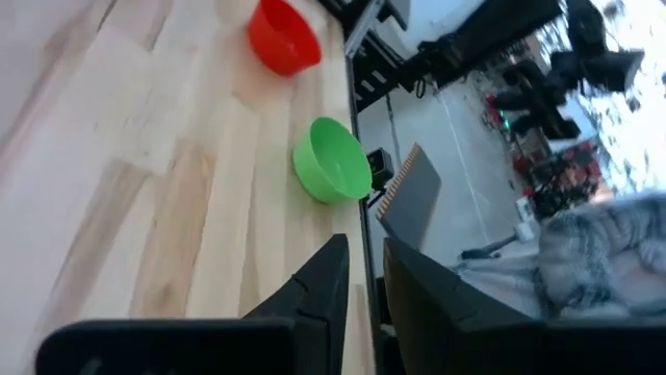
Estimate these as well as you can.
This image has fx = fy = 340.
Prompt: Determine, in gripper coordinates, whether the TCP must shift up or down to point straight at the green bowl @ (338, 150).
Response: down

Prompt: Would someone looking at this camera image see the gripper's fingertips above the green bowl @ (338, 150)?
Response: no

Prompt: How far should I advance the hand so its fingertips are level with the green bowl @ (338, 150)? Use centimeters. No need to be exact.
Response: 33

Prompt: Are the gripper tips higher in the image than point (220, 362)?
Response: yes

